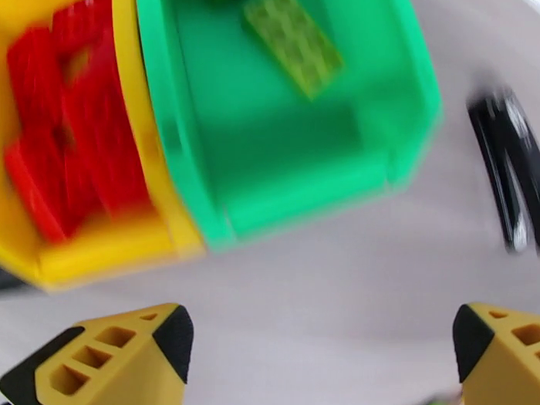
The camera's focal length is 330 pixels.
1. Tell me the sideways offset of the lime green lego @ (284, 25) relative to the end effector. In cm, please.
1.7 cm left
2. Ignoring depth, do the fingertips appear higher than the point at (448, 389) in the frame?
yes
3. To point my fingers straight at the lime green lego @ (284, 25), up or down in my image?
up
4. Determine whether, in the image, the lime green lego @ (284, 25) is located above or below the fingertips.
above
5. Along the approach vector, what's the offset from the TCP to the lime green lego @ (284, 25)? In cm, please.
13.9 cm
